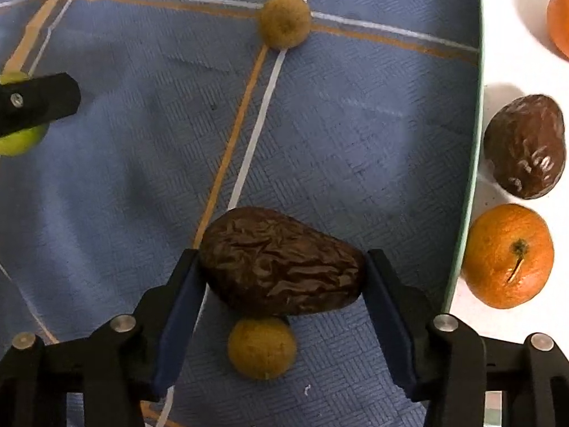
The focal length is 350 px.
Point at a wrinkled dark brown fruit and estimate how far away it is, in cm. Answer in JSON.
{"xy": [264, 262], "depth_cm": 10.5}
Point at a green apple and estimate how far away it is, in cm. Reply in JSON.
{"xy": [16, 143], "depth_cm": 11.3}
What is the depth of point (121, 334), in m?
0.068
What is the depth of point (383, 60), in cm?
14.6
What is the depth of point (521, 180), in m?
0.096
